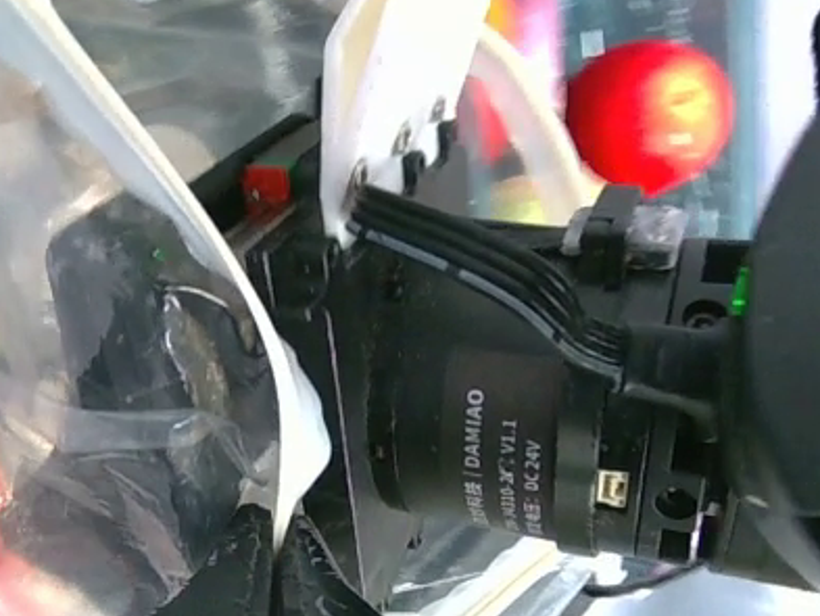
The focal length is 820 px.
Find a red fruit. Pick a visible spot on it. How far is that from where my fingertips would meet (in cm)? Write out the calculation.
Where the fingertips would meet: pixel (282, 529), depth ~ 14.9 cm
Red fruit: pixel (649, 111), depth ~ 39.1 cm
Forward = object depth - fingertip depth = 39.1 - 14.9 = 24.2 cm
Right of the fingertips ~ 17.5 cm
Down from the fingertips ~ -17.0 cm
Total distance = sqrt(forward**2 + right**2 + down**2) = sqrt(24.2**2 + 17.5**2 + (-17.0)**2) = 34.4 cm
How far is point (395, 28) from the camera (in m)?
0.12
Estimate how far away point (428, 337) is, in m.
0.14
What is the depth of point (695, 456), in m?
0.12
